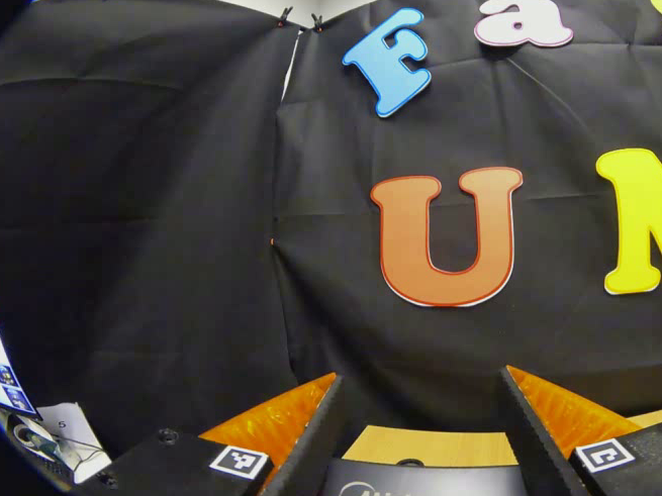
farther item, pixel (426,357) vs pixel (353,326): pixel (353,326)
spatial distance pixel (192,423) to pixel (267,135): 836 mm
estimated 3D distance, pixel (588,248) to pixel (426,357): 388 mm
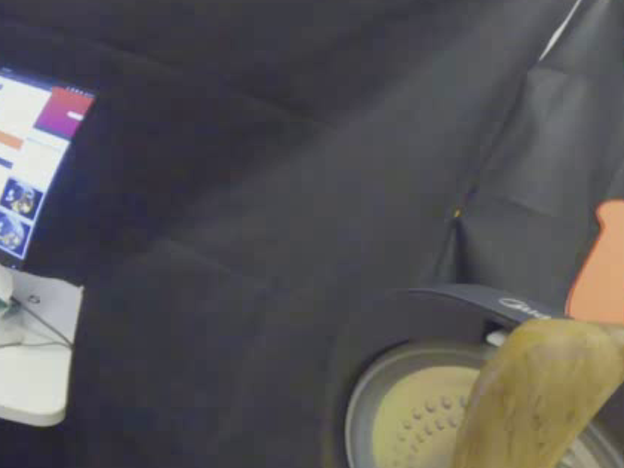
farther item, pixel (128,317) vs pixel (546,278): pixel (128,317)
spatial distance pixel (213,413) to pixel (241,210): 477 mm
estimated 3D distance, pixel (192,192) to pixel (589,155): 812 mm
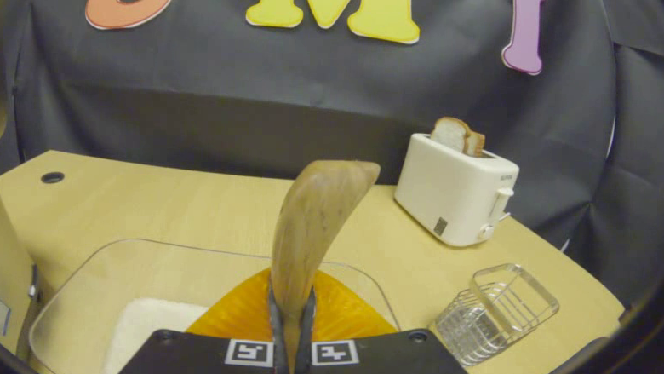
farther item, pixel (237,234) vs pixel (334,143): pixel (334,143)
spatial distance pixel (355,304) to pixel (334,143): 505 mm
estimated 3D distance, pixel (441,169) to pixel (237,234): 346 mm
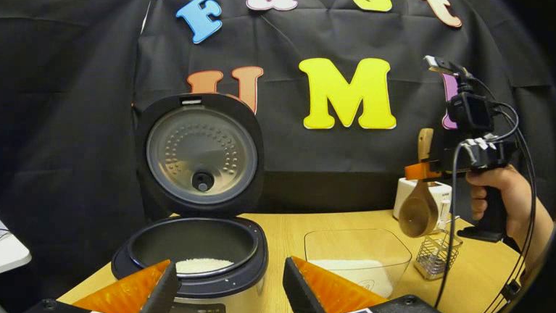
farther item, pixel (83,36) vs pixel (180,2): pixel (180,2)
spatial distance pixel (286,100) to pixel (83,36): 912 mm
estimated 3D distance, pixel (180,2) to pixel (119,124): 785 mm
